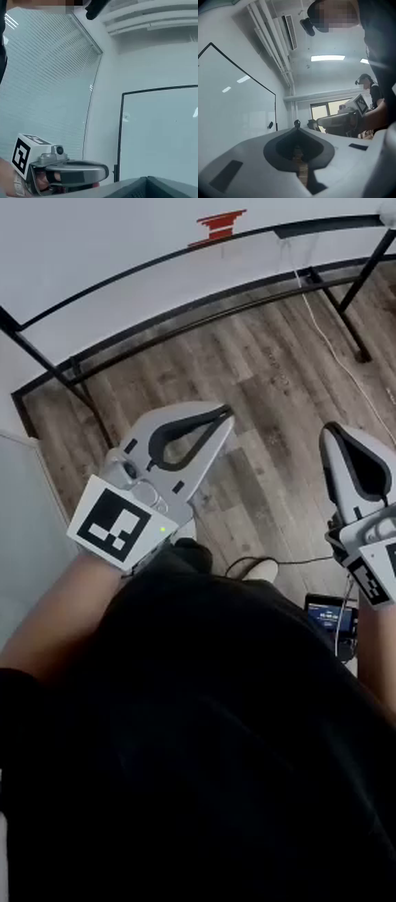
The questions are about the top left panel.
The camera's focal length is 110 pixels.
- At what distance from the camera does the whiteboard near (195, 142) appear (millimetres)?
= 420
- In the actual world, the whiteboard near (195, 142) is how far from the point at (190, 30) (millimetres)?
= 1704
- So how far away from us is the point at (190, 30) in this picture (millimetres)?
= 1154
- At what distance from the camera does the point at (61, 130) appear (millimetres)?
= 864
